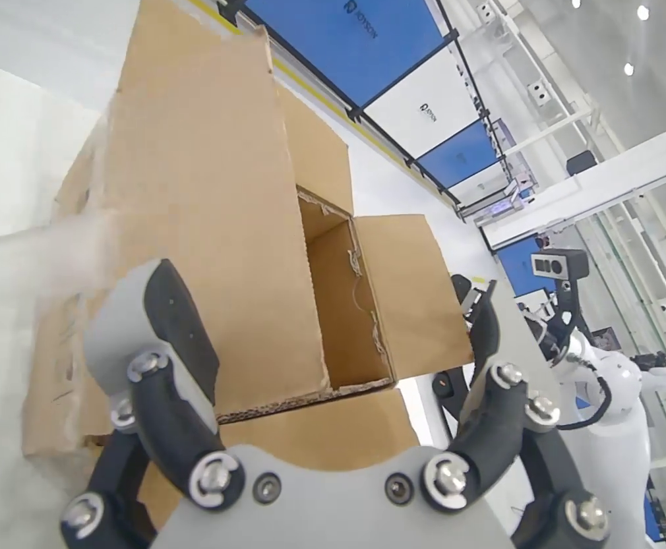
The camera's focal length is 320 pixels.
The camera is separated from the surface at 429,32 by 2.36 m.
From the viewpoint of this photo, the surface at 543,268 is 0.42 m away.
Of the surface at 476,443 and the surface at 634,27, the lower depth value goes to the surface at 476,443.
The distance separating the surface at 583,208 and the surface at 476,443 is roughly 6.08 m.
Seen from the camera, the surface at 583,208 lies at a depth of 4.68 m.
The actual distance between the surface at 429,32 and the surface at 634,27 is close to 4.49 m.
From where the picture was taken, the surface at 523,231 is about 5.24 m away.
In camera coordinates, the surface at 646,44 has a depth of 4.06 m.
